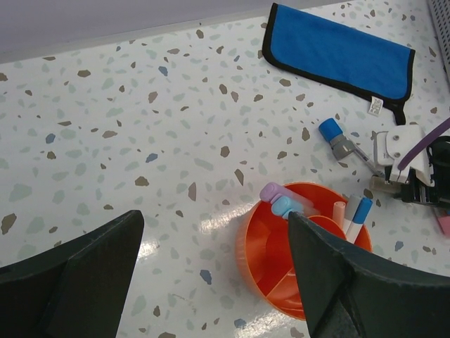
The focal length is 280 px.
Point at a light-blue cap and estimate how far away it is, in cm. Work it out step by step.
Position in the image: (364, 207)
Edge pixels: (356, 223), (368, 199)
Size in pixels = sqrt((368 - 356)^2 + (223 - 199)^2) = 27 px
Real size: about 3.1 cm
Depth = focal length * real size / size in pixels = 280 * 3.1 / 27 = 32.1 cm
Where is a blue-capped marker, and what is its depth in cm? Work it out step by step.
Position in the image: (285, 204)
Edge pixels: (283, 217), (291, 199)
Size in pixels = sqrt((291 - 283)^2 + (217 - 199)^2) = 20 px
Real size: about 2.1 cm
Depth = focal length * real size / size in pixels = 280 * 2.1 / 20 = 29.4 cm
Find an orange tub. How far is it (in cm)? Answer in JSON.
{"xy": [263, 253], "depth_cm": 35.9}
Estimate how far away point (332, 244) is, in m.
0.096
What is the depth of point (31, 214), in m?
0.352
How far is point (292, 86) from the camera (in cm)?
48.0
